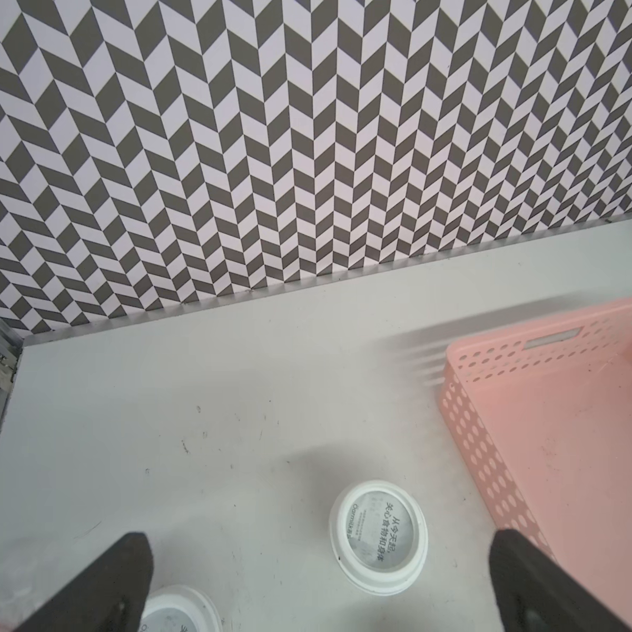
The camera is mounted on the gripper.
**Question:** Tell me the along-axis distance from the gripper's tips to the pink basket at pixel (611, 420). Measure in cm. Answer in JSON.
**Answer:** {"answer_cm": 23.9}

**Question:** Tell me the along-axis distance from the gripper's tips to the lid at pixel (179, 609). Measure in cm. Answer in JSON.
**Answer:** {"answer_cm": 6.6}

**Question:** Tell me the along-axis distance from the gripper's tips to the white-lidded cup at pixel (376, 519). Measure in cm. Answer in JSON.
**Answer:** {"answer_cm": 11.8}

